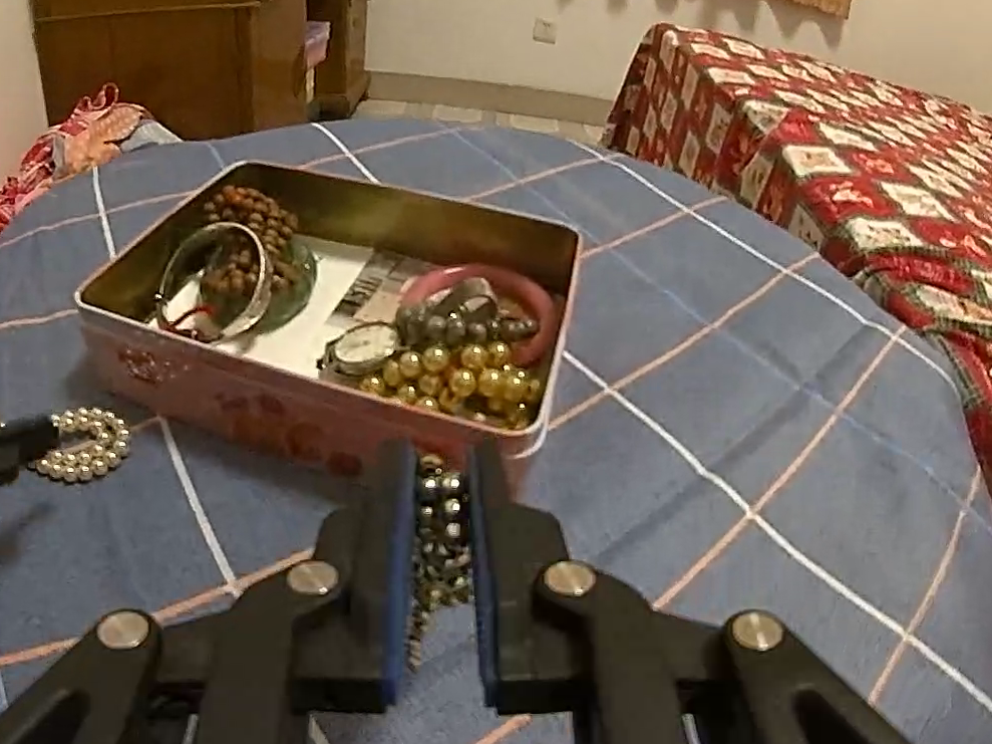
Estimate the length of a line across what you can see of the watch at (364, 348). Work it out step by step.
True span ~ 3.4 cm
Edges: (332, 370), (395, 327)
Span in pixels = sqrt((395 - 332)**2 + (370 - 327)**2) = 76 px
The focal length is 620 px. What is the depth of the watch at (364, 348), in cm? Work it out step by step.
Distance from the camera = focal length * true span / span in pixels = 620 * 3.4 / 76 = 27.7 cm
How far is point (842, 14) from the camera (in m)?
1.808
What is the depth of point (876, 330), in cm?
30.9
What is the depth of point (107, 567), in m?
0.182
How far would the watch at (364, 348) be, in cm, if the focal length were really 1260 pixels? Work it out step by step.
Distance from the camera = focal length * true span / span in pixels = 1260 * 3.4 / 76 = 56.4 cm
